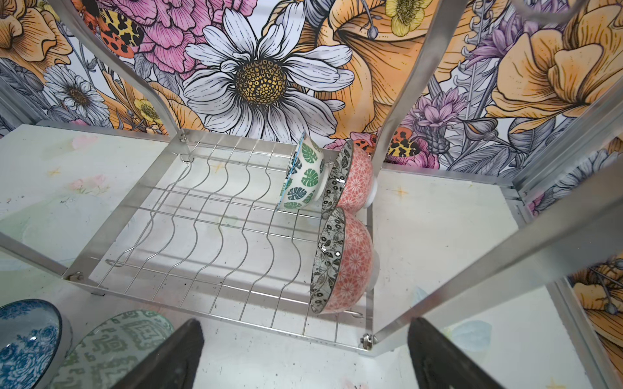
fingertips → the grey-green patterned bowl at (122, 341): 28.8cm
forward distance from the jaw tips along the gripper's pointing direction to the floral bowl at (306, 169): 21.6cm
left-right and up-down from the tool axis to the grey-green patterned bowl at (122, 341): left: 21.5cm, down: 16.2cm
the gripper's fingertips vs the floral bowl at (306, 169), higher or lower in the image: lower
